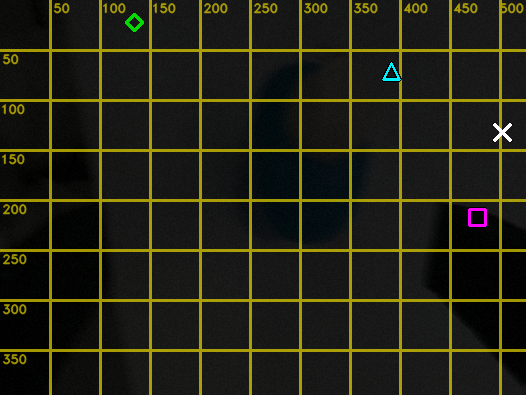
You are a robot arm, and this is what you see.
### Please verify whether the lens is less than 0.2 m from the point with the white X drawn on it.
No.

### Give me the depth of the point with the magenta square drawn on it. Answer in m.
0.091 m, roughly.

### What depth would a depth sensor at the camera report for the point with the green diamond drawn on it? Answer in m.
Its depth is about 0.320 m.

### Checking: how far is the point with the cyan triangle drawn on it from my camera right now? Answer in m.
0.342 m.

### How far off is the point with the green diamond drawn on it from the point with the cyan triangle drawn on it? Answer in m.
Looks like 0.244 m.

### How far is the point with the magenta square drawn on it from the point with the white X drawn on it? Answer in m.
My estimate is 0.315 m.

